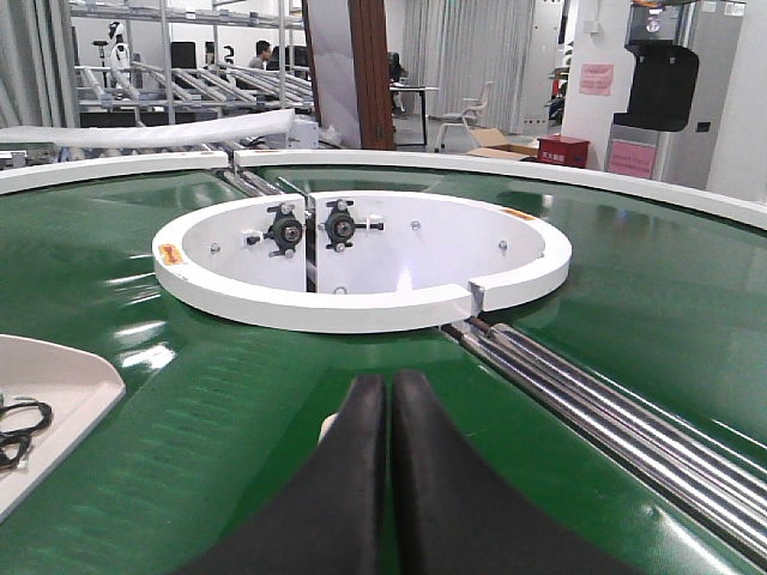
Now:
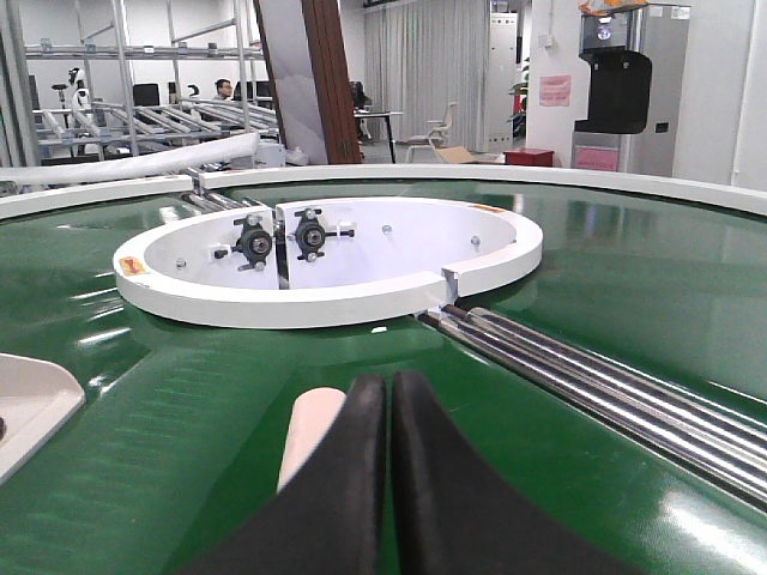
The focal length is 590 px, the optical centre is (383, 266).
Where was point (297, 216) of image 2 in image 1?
[329, 206]
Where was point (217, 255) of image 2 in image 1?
[249, 241]
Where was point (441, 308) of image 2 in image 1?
[465, 319]
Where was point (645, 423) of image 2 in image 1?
[656, 464]
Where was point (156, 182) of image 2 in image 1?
[192, 157]
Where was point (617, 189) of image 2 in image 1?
[649, 198]
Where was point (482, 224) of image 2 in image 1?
[511, 232]
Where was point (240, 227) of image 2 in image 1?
[273, 214]
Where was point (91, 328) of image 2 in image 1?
[130, 315]
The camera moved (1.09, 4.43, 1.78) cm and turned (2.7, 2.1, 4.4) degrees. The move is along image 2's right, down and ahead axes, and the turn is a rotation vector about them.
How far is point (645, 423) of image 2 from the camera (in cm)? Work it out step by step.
Same point in image 1: (656, 464)
Lens distortion: small
Without the rotation = (656, 464) rotated by (-2.7, -2.1, -4.4) degrees = (650, 471)
Shift in y = 471 - 423 = 48 px
Pixels from centre = 471 - 266 = 205 px
Depth = (focal length * move down - pixels from centre * move ahead) / shift = (590 * 4.43 - 205 * 1.78) / 48 = (2613.7 - 364.9) / 48 = 2248.8 / 48 = 46.9 cm
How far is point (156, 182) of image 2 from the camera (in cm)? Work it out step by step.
Same point in image 1: (192, 157)
Lens distortion: small
Without the rotation = (192, 157) rotated by (-2.7, -2.1, -4.4) degrees = (162, 200)
Shift in y = 200 - 182 = 18 px
Pixels from centre = 200 - 266 = -66 px
Depth = (focal length * move down - pixels from centre * move ahead) / shift = (590 * 4.43 - (-66) * 1.78) / 18 = (2613.7 - (-117.48)) / 18 = 2731.18 / 18 = 151.7 cm
